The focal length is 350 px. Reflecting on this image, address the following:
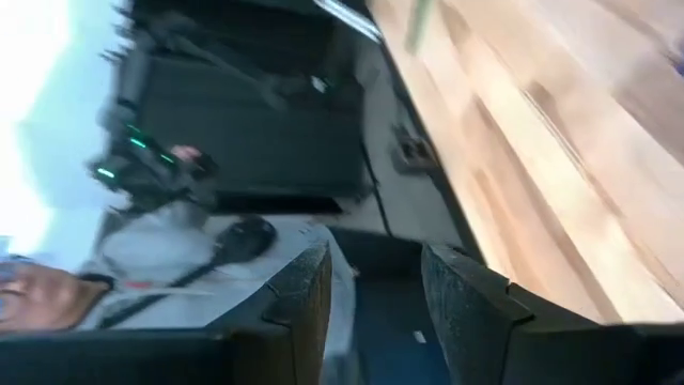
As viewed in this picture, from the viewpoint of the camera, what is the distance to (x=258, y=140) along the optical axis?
7.837 feet

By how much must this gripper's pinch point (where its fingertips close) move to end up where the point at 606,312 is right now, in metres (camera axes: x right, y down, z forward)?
(0.173, 0.068, 0.136)

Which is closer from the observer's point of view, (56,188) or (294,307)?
(294,307)

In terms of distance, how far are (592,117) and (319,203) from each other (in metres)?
2.626

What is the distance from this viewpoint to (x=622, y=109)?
242 mm

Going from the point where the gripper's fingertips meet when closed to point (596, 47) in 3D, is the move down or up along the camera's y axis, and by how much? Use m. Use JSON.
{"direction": "up", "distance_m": 0.129}

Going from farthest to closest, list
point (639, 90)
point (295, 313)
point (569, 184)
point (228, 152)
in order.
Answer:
point (228, 152)
point (569, 184)
point (639, 90)
point (295, 313)

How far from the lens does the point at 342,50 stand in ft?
2.663

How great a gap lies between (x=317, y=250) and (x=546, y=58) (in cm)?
30.8

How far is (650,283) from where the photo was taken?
0.727 feet

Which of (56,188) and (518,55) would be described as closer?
(518,55)

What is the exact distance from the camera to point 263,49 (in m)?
2.603

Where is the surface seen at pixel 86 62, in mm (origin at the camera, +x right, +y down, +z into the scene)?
(-1892, -930, 2460)

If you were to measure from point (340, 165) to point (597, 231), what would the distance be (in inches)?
93.05

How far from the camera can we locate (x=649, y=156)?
0.225 m

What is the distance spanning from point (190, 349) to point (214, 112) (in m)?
2.495

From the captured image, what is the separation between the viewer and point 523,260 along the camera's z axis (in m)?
0.316

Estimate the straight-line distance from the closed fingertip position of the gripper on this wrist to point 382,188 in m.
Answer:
2.338

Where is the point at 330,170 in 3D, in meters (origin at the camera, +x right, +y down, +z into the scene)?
(-0.136, -0.159, 2.564)

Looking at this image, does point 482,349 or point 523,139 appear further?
point 523,139

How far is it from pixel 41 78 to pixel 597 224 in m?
3.284

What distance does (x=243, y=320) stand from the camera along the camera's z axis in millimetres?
59

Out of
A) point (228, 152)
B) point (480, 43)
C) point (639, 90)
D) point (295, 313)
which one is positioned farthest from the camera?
point (228, 152)

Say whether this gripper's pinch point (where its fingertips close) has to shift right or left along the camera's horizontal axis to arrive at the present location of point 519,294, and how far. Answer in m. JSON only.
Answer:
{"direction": "right", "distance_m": 0.024}

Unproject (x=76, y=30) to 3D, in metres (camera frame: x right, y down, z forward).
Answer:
(-1.927, -1.140, 2.417)

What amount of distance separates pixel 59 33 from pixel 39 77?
338 millimetres

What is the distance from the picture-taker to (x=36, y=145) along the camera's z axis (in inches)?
97.37
